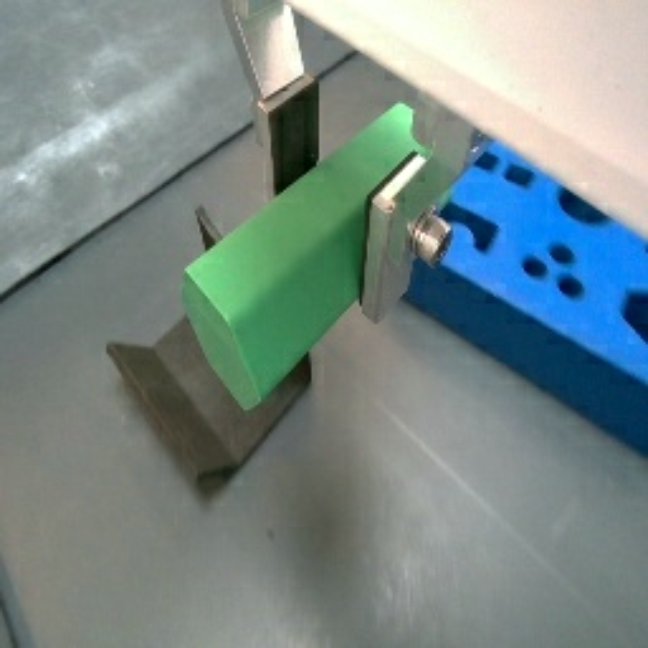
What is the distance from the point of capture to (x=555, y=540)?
25.3cm

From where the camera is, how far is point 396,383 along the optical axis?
31.6cm

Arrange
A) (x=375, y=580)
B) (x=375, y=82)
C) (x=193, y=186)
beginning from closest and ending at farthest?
(x=375, y=580), (x=193, y=186), (x=375, y=82)

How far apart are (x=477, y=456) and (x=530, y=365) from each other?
71 millimetres

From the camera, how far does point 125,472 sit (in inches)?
11.45

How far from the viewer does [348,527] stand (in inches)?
10.40

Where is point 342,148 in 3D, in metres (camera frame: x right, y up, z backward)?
(0.009, 0.045, -0.135)

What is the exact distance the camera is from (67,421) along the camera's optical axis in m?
0.31

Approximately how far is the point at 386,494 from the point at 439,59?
9.57 inches

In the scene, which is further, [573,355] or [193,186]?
[193,186]

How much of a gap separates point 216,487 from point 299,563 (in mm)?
73

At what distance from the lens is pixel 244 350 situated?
10.5 centimetres

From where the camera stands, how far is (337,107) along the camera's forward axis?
525 mm

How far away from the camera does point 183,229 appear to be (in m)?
0.42

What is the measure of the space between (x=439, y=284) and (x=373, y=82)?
33.0cm

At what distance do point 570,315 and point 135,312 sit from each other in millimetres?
361

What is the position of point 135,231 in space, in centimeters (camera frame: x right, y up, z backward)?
(-19.5, 7.5, -42.4)

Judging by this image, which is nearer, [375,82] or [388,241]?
[388,241]

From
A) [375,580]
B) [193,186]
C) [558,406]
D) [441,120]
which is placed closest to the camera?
[441,120]

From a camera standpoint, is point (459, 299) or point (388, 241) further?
point (459, 299)

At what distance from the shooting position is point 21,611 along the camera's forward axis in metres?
0.25

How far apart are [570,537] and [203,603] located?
23.7 cm

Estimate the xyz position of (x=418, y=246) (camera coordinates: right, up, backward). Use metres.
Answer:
(0.030, 0.017, -0.114)
